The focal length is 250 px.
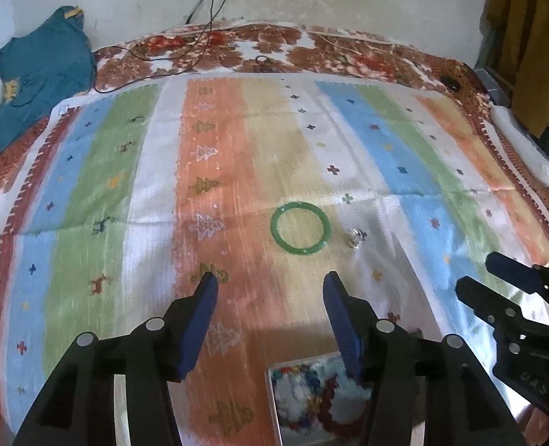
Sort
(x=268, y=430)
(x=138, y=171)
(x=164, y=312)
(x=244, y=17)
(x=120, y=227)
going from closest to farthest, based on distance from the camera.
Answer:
(x=268, y=430), (x=164, y=312), (x=120, y=227), (x=138, y=171), (x=244, y=17)

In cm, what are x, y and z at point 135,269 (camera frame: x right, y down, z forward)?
(-15.9, 5.4, 24.9)

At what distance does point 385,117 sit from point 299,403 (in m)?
0.57

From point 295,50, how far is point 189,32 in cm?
37.6

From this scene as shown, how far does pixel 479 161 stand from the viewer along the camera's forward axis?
474mm

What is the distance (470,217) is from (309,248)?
32.6cm

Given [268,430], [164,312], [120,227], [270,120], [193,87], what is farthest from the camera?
[193,87]

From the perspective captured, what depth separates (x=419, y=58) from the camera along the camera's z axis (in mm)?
734

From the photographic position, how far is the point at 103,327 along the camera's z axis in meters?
0.20

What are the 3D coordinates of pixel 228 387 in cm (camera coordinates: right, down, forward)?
(-4.2, 15.5, 19.4)

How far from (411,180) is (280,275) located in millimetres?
285

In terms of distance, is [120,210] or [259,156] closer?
[120,210]

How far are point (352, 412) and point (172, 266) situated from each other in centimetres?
24.9

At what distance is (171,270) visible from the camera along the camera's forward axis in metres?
0.26

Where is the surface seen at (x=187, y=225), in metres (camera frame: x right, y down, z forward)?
(-0.106, 0.003, 0.292)

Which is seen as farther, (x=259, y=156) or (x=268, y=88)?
(x=268, y=88)

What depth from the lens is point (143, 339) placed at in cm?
6.8

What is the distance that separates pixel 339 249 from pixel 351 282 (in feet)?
0.15

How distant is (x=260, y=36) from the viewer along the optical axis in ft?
2.12

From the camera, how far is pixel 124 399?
163mm

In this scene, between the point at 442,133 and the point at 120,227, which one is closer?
the point at 120,227

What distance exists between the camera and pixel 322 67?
0.62 meters

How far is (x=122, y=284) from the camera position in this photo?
23.7cm
